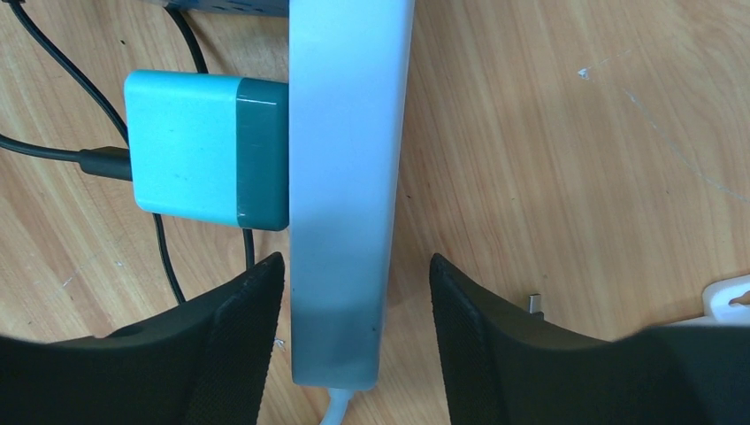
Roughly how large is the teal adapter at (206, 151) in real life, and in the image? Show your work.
True size ≈ 3.9 cm
Edge pixels: (206, 74), (206, 220)
Apparent size = 220 − 74 = 146 px
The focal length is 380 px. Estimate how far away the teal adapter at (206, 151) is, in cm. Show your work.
Distance from the camera = focal length × true size ÷ apparent size = 380 × 3.9 ÷ 146 = 10.2 cm
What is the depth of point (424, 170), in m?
0.14
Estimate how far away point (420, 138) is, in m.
0.14
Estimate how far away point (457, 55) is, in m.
0.13
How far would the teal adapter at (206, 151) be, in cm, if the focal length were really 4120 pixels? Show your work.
Distance from the camera = focal length × true size ÷ apparent size = 4120 × 3.9 ÷ 146 = 110.1 cm
